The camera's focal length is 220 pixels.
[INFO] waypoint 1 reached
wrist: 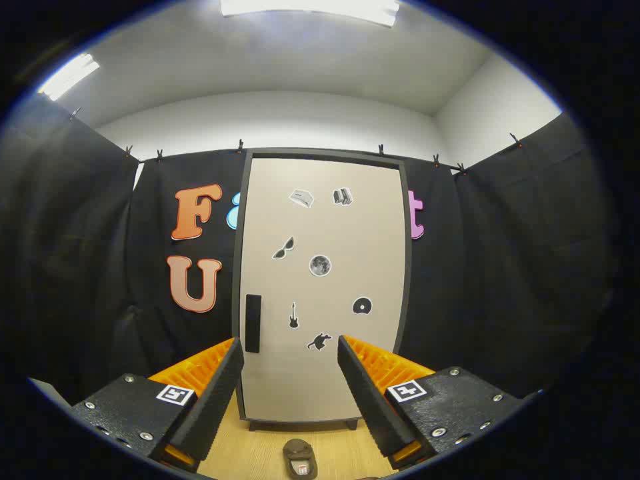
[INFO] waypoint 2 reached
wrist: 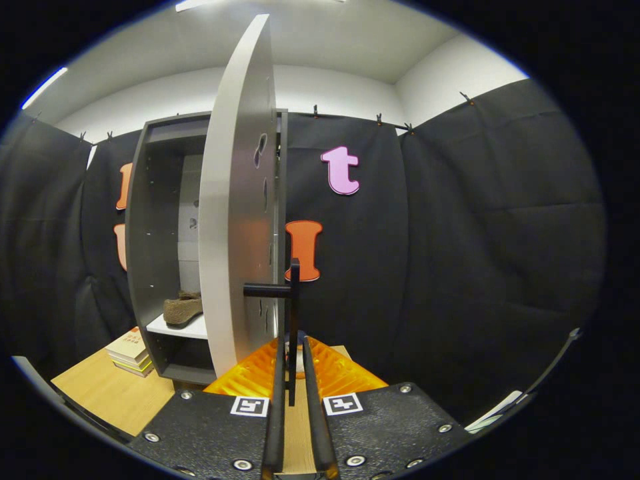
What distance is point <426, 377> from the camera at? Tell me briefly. 32.7 inches.
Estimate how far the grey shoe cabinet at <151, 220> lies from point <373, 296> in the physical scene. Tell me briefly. 37.4 inches
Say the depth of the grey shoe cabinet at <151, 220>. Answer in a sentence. I'd say 18.3 inches.
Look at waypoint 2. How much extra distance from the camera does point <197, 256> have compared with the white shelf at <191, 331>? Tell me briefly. Something like 10.0 inches.
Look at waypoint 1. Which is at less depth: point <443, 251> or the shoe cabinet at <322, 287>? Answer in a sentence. Pretty sure it's the shoe cabinet at <322, 287>.
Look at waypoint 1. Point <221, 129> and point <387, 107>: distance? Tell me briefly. Looks like 55.9 inches.
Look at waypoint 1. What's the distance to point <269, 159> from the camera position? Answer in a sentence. It's 17.9 inches away.
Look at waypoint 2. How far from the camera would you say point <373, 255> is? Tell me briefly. Estimated at 38.6 inches.
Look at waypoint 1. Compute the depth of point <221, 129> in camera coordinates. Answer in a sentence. Point <221, 129> sits about 49.1 inches away.
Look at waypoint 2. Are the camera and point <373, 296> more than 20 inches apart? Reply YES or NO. YES
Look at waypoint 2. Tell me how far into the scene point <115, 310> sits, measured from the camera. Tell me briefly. 28.4 inches or so.
